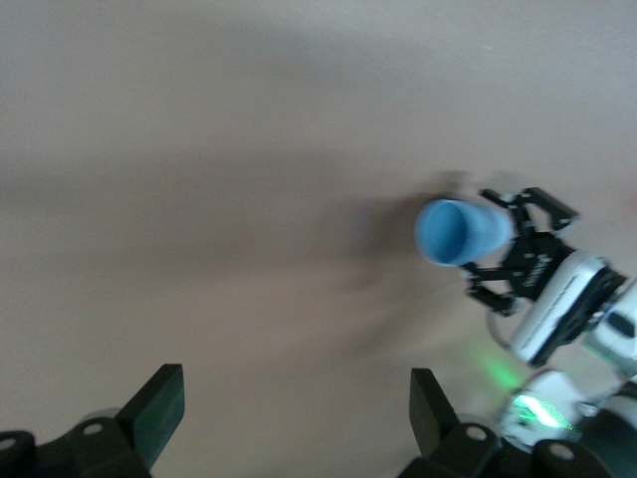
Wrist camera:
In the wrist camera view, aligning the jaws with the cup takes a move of 16.8 cm to the right and 5.0 cm up.
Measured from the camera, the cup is 45.4 cm away.
